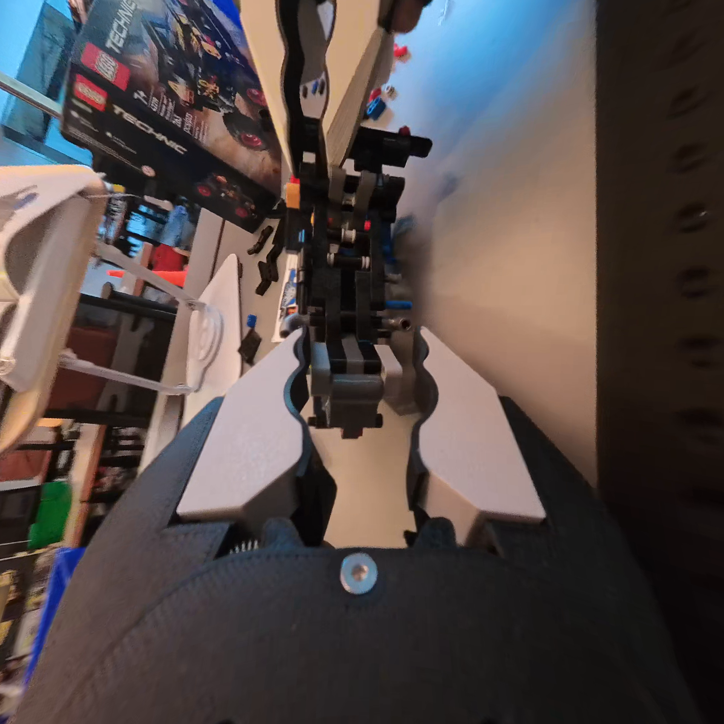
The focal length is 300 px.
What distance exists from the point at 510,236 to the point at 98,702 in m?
0.20

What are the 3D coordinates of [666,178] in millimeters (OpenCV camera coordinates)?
(103, -62, 102)

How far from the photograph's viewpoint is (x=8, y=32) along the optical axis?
4.28 meters

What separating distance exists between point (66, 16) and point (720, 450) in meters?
8.17

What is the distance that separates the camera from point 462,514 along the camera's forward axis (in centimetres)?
6.3

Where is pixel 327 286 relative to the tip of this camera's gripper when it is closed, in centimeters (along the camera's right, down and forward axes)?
(-1.8, -2.4, 0.7)

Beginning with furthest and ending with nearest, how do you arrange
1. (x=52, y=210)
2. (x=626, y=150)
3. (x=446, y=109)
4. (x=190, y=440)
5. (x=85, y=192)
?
(x=85, y=192) > (x=52, y=210) > (x=446, y=109) > (x=626, y=150) > (x=190, y=440)

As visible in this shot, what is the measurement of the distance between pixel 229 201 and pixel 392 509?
0.38 meters

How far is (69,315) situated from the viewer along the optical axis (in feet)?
0.96

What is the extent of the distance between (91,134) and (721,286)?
453mm

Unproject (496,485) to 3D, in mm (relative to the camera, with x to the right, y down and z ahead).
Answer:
(30, 27, 67)

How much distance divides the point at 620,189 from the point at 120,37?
1.393 feet

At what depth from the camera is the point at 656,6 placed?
114 mm

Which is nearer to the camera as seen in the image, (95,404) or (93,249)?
(93,249)

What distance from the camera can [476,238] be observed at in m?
0.17

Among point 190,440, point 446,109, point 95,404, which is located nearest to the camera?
point 190,440

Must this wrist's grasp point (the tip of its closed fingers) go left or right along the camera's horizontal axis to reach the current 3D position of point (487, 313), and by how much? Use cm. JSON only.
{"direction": "right", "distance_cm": 6.5}

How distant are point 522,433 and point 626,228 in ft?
0.30

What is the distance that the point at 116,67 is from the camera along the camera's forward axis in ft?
0.87

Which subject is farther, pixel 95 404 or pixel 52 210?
pixel 95 404

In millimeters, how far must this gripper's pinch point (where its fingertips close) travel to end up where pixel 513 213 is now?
101

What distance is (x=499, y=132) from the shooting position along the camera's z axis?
0.573ft

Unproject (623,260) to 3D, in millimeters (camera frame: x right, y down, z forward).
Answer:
(95, -37, 111)

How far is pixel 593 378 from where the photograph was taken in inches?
4.82

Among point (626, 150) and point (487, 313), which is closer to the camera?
point (626, 150)

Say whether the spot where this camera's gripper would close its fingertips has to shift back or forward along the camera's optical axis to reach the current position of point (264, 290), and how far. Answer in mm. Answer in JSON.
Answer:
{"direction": "forward", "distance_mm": 194}

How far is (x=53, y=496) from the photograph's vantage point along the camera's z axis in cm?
146.7
